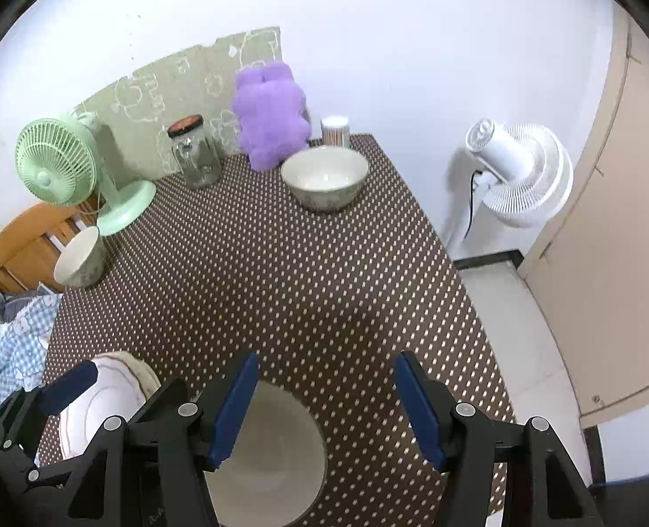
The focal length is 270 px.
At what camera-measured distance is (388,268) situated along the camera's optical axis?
0.340 metres

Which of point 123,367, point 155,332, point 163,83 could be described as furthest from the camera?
point 163,83

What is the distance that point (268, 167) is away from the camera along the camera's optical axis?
49.4 centimetres

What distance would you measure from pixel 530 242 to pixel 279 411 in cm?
141.3

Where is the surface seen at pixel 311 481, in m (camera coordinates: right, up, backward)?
(-0.009, -0.150, -0.143)

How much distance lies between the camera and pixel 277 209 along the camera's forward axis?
1.396ft

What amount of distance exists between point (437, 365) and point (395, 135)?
55.8 centimetres

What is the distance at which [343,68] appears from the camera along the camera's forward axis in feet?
1.519

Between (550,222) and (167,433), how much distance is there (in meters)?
1.313

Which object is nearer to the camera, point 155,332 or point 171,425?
point 171,425

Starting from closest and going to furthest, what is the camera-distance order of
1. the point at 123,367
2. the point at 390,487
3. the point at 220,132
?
the point at 390,487
the point at 123,367
the point at 220,132

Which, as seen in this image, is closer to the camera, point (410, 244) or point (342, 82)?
point (410, 244)

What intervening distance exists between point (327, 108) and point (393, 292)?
0.443 metres

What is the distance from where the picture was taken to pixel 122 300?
0.337 meters

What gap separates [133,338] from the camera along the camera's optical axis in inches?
11.67

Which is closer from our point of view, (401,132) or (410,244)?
(410,244)

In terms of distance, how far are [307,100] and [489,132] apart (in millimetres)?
393

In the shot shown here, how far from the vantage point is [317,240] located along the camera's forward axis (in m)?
0.376

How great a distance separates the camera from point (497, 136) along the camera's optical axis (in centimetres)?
43.8

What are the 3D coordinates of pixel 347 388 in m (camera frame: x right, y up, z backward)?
(0.023, -0.124, -0.251)

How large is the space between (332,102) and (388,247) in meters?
0.376

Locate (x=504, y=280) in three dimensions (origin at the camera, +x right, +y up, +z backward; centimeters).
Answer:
(88.3, -6.7, -113.0)

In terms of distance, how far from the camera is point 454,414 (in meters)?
0.067
